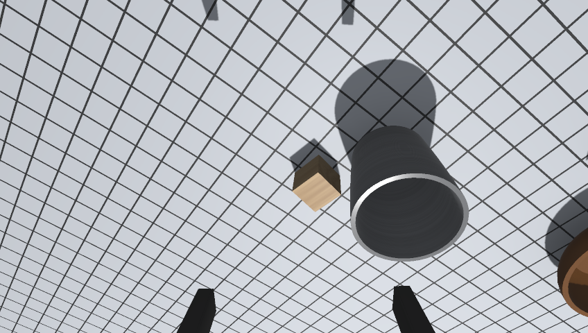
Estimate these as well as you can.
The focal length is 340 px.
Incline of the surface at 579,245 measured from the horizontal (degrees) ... 73°
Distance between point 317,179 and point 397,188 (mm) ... 73 mm
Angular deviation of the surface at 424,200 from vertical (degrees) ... 5°
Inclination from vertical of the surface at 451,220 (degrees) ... 2°
